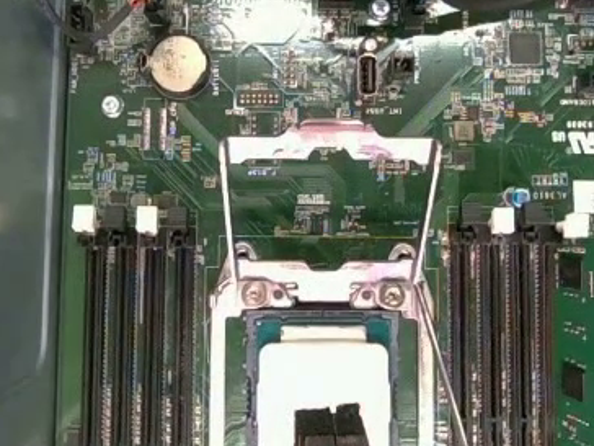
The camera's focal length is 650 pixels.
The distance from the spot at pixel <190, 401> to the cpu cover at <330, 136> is 0.107 meters.
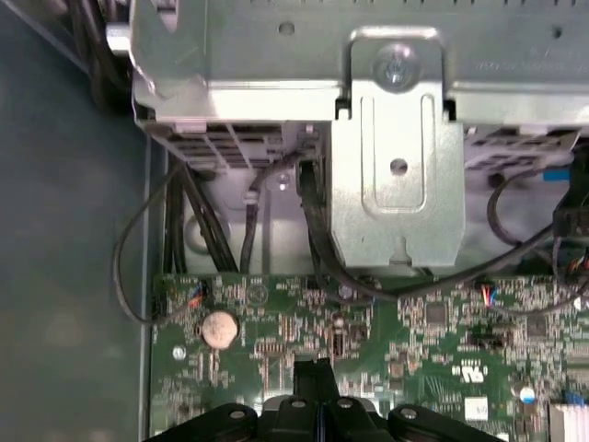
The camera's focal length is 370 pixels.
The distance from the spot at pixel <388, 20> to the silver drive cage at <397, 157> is 0.052 meters.
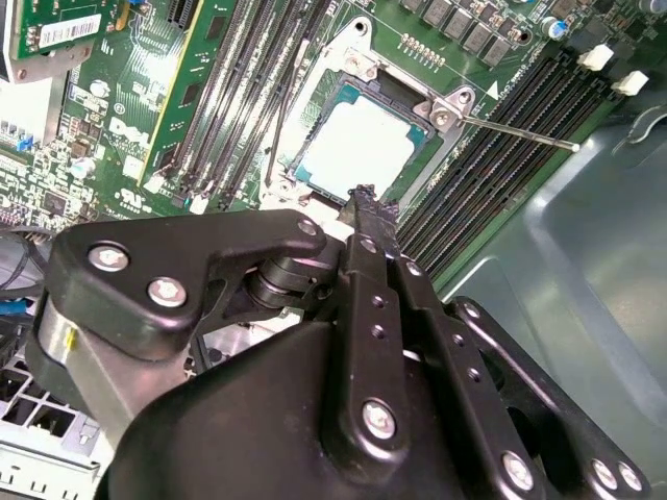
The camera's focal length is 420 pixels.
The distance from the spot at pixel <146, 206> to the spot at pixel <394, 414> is 0.206 meters.
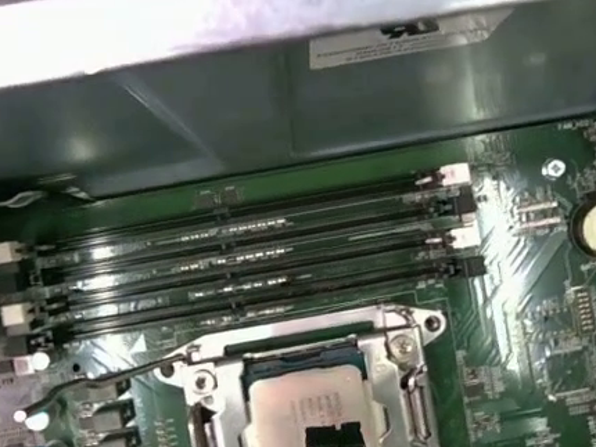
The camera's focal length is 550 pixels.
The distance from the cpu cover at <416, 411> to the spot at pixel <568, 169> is 0.101 meters.
